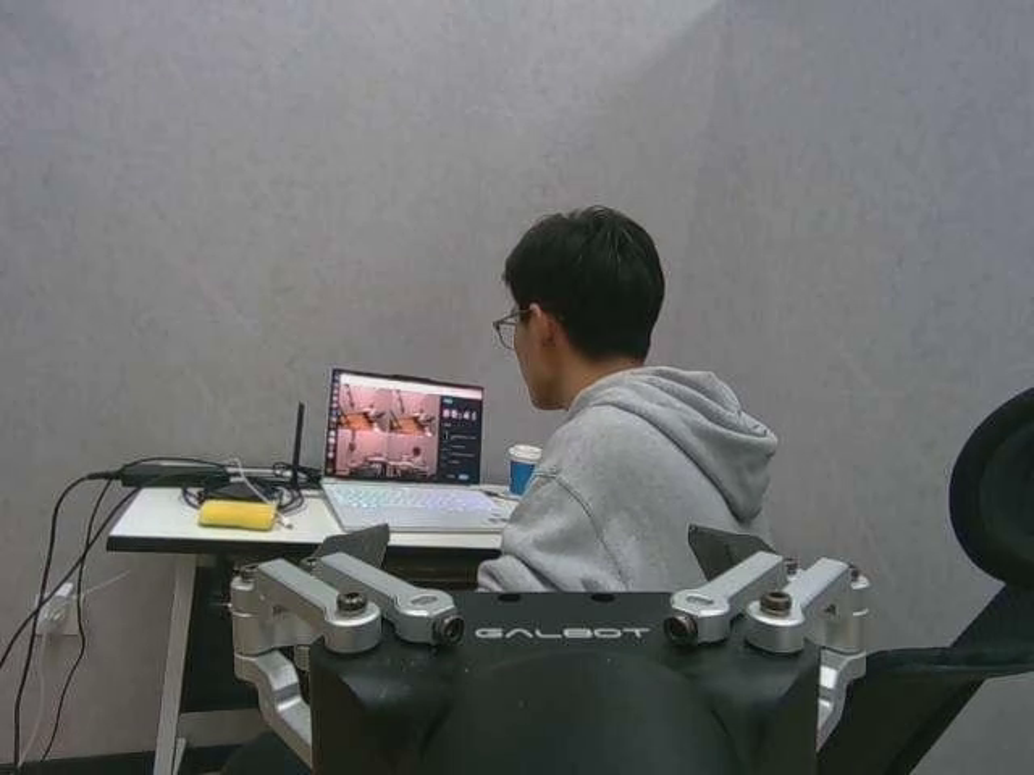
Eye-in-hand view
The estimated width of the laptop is thirty-four centimetres.
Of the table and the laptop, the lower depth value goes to the table.
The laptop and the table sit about forty-eight centimetres from each other.
